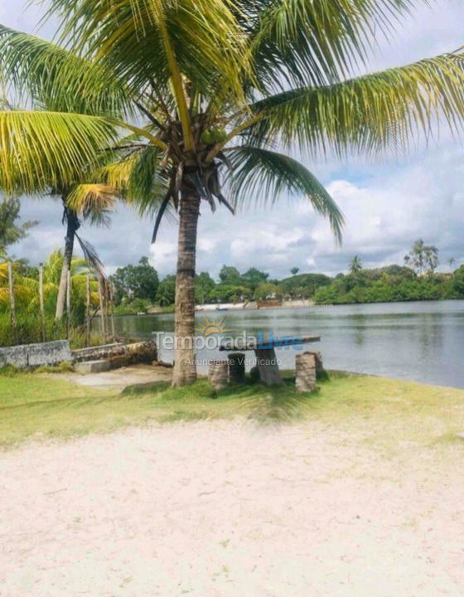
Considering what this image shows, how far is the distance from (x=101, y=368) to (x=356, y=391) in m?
6.25

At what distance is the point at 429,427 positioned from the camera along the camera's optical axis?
16.6 feet

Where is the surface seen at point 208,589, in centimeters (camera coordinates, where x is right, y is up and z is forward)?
(-11, -140, 235)

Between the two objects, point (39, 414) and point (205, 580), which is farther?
point (39, 414)

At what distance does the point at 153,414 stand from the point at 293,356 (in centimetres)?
1384

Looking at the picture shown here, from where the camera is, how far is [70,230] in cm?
1397

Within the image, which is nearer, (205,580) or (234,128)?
(205,580)

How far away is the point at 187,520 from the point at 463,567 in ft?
5.19

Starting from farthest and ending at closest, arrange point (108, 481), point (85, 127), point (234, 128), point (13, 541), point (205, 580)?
point (234, 128), point (85, 127), point (108, 481), point (13, 541), point (205, 580)

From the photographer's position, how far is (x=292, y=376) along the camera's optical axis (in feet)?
27.4

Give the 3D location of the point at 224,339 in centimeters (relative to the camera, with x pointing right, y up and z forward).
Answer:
(-11, -63, 747)

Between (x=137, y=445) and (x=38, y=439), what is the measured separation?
1.10 meters

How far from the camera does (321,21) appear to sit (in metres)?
5.21

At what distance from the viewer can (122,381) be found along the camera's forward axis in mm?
9438

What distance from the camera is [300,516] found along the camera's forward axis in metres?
3.09

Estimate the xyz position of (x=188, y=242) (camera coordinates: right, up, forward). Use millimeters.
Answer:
(-636, 817, 7133)

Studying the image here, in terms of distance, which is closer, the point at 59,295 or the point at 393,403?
the point at 393,403

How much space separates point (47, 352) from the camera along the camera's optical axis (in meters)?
10.5

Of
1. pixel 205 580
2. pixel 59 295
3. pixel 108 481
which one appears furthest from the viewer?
pixel 59 295

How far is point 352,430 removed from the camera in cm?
507

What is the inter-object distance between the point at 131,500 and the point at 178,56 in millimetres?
4464

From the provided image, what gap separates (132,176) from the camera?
30.3 ft

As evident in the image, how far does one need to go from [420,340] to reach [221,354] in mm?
11071
